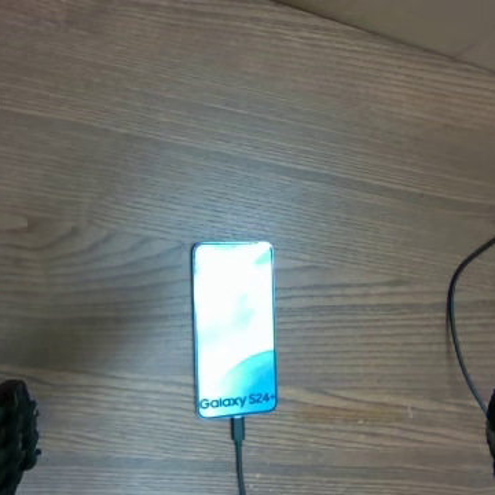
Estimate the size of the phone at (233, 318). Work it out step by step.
Actual span ~ 15.7 cm
Endpoints: (232, 243), (236, 416)
Apparent span = sqrt((236 - 232)**2 + (416 - 243)**2) = 173 px
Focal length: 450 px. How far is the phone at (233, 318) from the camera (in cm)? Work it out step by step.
Depth = focal length * actual span / apparent span = 450 * 15.7 / 173 = 40.8 cm
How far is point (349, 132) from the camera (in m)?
0.461
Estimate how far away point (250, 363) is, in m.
0.411
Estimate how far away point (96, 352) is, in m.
0.382
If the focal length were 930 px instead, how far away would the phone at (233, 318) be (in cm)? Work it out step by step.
Depth = focal length * actual span / apparent span = 930 * 15.7 / 173 = 84.4 cm
